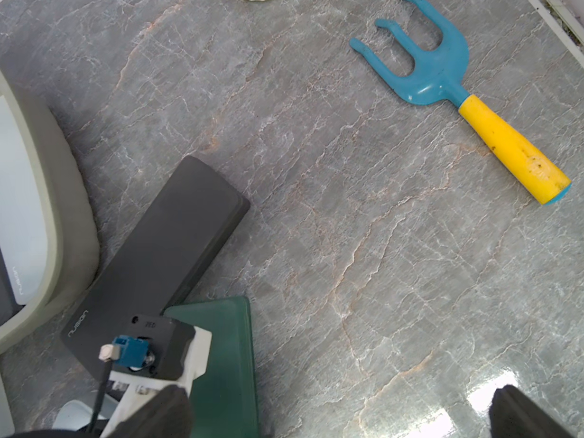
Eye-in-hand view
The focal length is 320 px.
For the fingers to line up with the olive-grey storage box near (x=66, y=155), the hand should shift 266 millimeters left.
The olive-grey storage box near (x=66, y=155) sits 312 millimeters from the camera.
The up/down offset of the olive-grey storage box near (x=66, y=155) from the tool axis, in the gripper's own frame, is 5 millimeters up.
